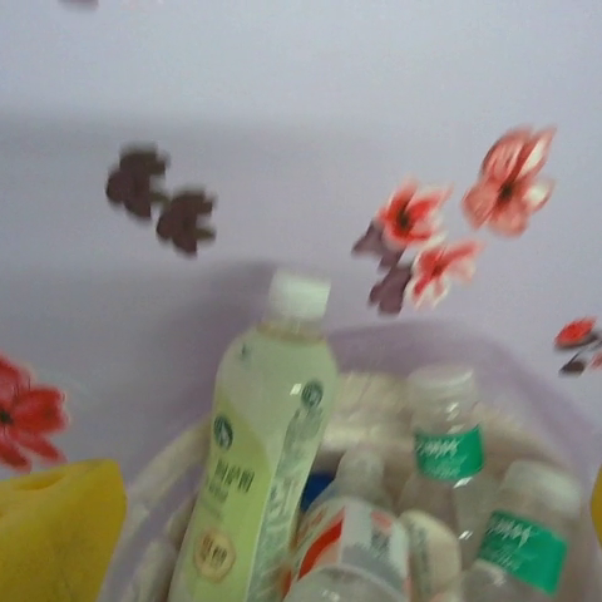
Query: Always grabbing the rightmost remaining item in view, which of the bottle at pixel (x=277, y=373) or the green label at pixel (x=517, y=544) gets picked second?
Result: The bottle
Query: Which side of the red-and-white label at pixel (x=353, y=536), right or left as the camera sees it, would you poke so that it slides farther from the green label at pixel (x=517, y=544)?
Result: Right
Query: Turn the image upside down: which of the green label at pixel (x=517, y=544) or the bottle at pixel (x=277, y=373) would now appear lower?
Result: The bottle
